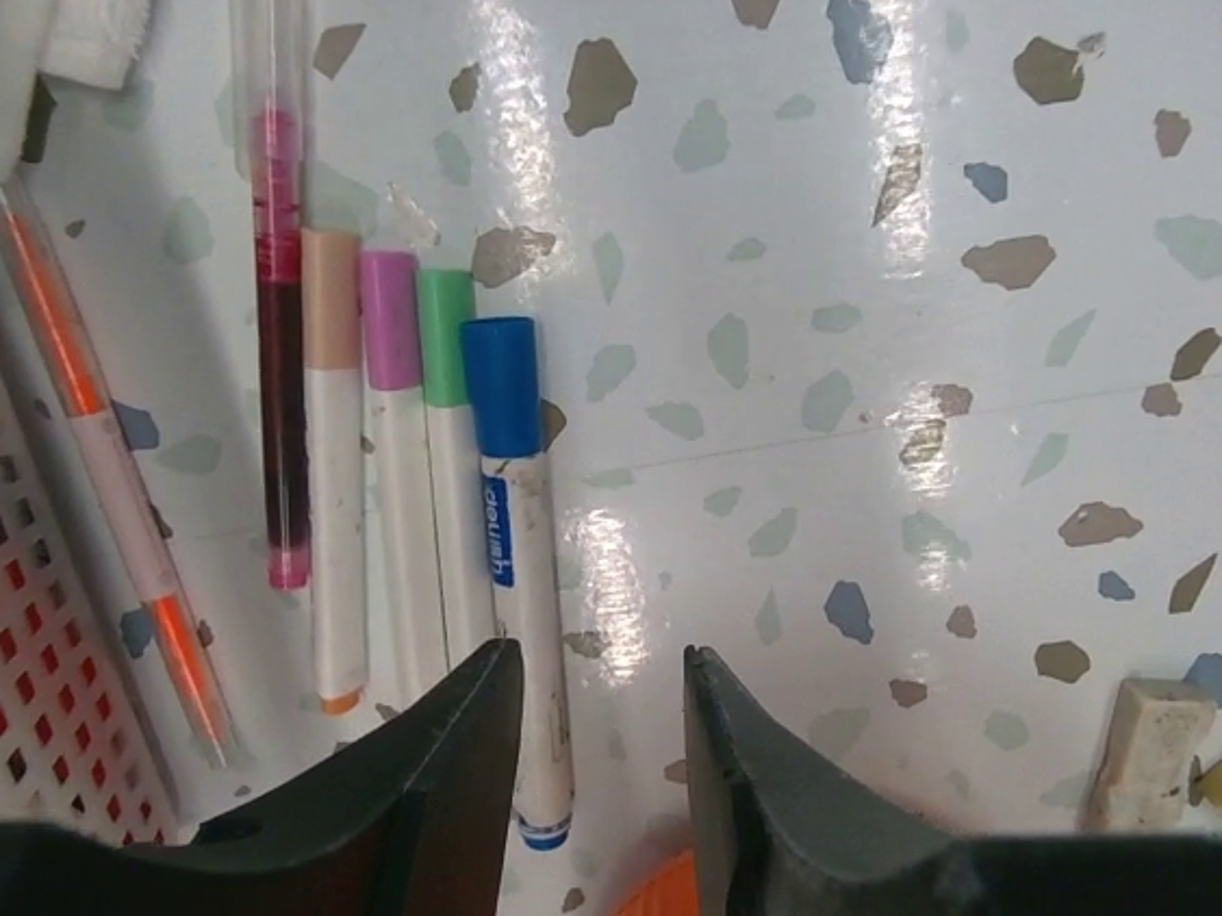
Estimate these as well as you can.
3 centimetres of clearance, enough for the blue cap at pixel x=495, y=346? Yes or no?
yes
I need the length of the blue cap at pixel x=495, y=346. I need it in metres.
0.031 metres
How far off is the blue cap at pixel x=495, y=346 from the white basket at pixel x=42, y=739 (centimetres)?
12.7 centimetres
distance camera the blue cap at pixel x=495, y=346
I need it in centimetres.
18.8 centimetres
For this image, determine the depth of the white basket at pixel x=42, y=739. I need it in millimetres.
176 millimetres
